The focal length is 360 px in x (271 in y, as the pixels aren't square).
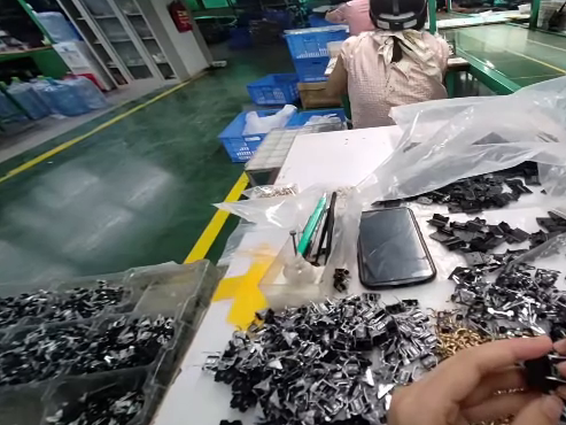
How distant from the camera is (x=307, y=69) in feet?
9.699

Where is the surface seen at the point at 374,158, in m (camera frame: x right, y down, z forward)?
(0.183, -0.145, 0.708)

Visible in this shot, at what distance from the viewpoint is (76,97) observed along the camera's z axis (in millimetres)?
4379

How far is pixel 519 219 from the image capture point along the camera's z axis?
16.38 inches

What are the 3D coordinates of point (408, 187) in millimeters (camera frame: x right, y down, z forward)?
(143, -38, 398)

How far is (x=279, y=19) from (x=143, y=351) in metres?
7.909

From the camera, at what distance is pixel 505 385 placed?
0.181 meters

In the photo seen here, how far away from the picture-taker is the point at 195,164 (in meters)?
2.633

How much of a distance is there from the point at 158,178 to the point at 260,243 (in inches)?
91.47

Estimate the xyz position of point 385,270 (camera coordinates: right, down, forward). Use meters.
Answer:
(0.140, 0.106, 0.488)

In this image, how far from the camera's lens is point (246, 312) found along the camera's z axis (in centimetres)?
40.9

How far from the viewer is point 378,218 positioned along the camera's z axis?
1.711 ft

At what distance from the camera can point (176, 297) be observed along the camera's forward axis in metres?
0.677

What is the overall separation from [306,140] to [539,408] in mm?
756

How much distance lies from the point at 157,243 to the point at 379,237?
5.489ft

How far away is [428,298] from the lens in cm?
34.5
